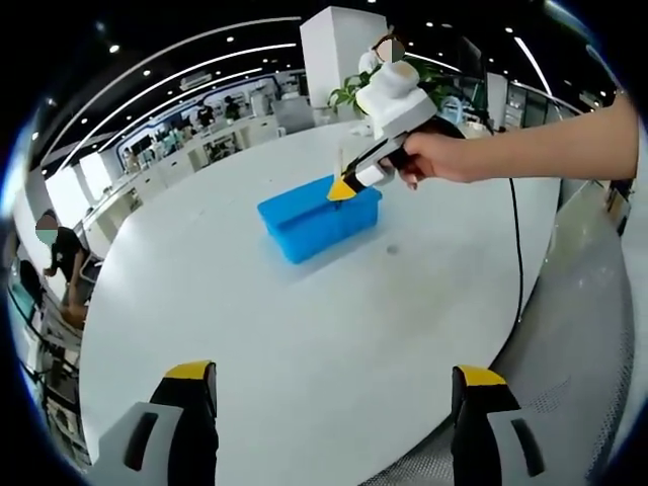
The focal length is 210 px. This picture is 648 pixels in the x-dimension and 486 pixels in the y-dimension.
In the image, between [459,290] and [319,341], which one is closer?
[319,341]

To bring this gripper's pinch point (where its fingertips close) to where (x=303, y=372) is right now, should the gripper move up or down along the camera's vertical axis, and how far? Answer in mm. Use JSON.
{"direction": "down", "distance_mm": 53}

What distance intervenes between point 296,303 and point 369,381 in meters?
0.13

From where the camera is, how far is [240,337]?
0.747 feet

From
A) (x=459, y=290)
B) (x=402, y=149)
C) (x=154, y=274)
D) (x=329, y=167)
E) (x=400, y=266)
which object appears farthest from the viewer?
(x=329, y=167)

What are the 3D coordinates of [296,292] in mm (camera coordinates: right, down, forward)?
(-50, 38, 267)

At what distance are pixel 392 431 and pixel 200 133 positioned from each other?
5.19m

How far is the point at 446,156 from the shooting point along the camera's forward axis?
18.5cm

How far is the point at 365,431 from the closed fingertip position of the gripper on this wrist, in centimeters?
10.3

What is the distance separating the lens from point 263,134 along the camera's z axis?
2.15 metres

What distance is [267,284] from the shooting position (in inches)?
11.09

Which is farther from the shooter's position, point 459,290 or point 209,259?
point 209,259

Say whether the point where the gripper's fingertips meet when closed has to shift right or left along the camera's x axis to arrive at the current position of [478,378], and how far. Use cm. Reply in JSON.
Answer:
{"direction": "right", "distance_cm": 6.6}

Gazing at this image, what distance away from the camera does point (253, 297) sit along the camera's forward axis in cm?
26.9

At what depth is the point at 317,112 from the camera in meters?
2.15

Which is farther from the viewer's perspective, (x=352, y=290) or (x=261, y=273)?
(x=261, y=273)

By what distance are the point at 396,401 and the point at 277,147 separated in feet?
3.06

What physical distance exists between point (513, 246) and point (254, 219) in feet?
1.62

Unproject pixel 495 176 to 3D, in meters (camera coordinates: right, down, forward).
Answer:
(0.177, -0.095, 0.174)

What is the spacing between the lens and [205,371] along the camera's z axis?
79 millimetres

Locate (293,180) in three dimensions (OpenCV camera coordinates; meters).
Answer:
(-0.108, -0.206, 0.504)

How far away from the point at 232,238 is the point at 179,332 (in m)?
0.20

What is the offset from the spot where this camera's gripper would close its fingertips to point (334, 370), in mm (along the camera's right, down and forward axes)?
(-5, 49, 79)

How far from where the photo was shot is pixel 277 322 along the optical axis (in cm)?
23.9

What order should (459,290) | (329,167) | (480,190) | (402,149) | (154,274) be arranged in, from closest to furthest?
(402,149)
(459,290)
(154,274)
(480,190)
(329,167)

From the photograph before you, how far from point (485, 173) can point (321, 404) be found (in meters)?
0.29

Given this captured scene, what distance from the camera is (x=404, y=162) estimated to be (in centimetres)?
21.7
